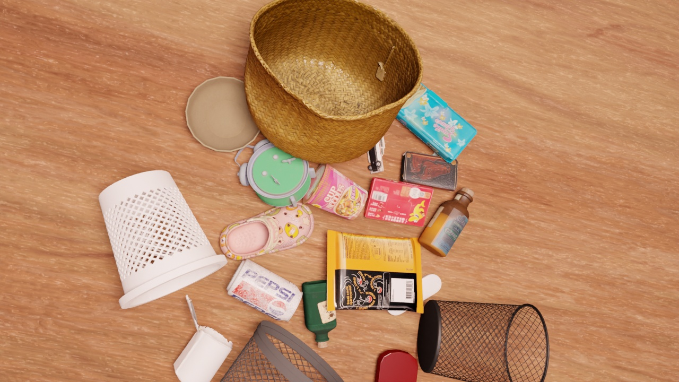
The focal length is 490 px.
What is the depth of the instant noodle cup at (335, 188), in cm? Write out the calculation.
Endpoints: (312, 182), (364, 206)
Physical size ~ 11.7 cm
Apparent size = sqrt((364 - 312)**2 + (206 - 182)**2) = 57 px
Distance = focal length * physical size / apparent size = 490 * 11.7 / 57 = 100.6 cm
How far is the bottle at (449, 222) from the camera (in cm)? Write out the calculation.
Endpoints: (469, 188), (429, 250)
Physical size ~ 15.9 cm
Apparent size = sqrt((469 - 429)**2 + (250 - 188)**2) = 74 px
Distance = focal length * physical size / apparent size = 490 * 15.9 / 74 = 105.3 cm
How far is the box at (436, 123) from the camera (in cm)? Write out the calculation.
Endpoints: (407, 100), (464, 148)
Physical size ~ 16.2 cm
Apparent size = sqrt((464 - 407)**2 + (148 - 100)**2) = 75 px
Distance = focal length * physical size / apparent size = 490 * 16.2 / 75 = 105.8 cm
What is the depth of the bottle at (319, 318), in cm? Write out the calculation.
Endpoints: (316, 280), (323, 347)
Physical size ~ 13.7 cm
Apparent size = sqrt((323 - 316)**2 + (347 - 280)**2) = 67 px
Distance = focal length * physical size / apparent size = 490 * 13.7 / 67 = 100.2 cm
